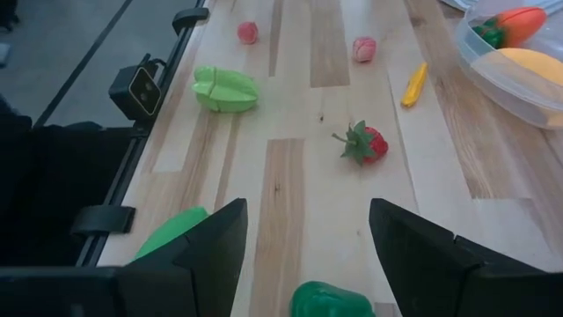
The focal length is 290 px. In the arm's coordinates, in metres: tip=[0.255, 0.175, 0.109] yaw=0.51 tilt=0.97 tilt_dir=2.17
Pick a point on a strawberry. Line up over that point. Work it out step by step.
Strawberry: at (366, 148)
Going straight down, the gripper lands at: (319, 283)
Gap right in the image: about 0.048 m
Gap up in the image: about 0.103 m
Image right, in the arm's axes = (cos(yaw), sin(yaw)) = (cos(0.51), sin(0.51)) = (0.873, 0.488)
Image up, in the arm's axes = (-sin(yaw), cos(yaw)) = (-0.488, 0.873)
Move = gap right * image right + gap up * image up = 0.048 * (0.873, 0.488) + 0.103 * (-0.488, 0.873) = (-0.008, 0.113) m
Goal = tip + move = (0.255, 0.175) + (-0.008, 0.113) = (0.247, 0.288) m
Length of the move = sqrt((-0.008)^2 + 0.113^2) = 0.113 m
Lined up before moving (within 0.02 m)? 0.113 >= 0.02, so no
